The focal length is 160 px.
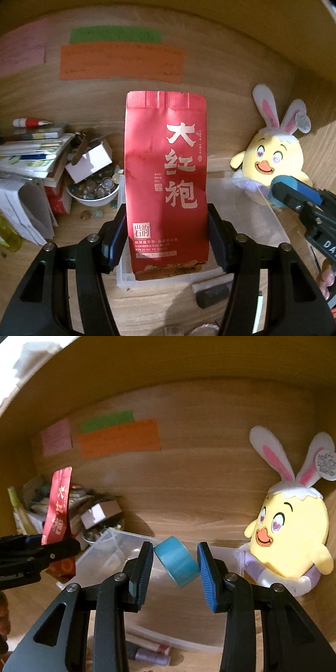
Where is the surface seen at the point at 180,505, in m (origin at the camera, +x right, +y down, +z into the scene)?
(0.027, 0.004, 0.347)

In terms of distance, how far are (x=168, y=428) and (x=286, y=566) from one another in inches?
11.88

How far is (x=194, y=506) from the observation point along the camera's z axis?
339 millimetres

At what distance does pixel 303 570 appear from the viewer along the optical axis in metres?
0.148

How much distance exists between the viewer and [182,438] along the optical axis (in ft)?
0.919

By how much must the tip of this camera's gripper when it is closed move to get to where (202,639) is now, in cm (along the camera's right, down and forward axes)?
(4.2, 15.7, 3.9)

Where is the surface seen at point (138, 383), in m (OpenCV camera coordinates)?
(-0.055, -0.221, 0.226)

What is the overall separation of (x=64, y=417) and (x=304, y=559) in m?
0.573

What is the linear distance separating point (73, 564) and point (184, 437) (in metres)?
0.268

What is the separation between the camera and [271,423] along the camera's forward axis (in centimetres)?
21.6

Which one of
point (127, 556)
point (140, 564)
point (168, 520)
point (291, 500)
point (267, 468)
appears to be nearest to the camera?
point (140, 564)

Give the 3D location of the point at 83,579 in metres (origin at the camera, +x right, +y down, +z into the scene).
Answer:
(-0.150, 0.130, 0.229)

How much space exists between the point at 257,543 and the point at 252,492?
11.5cm

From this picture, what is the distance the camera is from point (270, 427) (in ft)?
0.722

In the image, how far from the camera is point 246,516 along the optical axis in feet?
1.035

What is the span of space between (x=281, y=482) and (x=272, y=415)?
0.125 meters

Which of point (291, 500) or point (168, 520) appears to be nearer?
point (291, 500)

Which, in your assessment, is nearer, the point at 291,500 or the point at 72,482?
the point at 291,500

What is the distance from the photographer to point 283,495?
0.616ft

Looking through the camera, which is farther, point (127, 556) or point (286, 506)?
point (127, 556)

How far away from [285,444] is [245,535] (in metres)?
0.210

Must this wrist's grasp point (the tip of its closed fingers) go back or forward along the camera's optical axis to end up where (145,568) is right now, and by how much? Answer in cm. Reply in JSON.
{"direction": "back", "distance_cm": 4.2}

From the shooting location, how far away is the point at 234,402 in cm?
22.2

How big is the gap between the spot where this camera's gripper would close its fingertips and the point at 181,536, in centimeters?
25.6

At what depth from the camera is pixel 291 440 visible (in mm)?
215

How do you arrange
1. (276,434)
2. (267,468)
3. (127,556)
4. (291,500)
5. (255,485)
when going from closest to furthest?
(291,500) < (276,434) < (267,468) < (255,485) < (127,556)

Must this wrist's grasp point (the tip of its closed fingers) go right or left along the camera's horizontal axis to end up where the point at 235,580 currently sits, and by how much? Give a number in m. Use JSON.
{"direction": "right", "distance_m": 0.028}
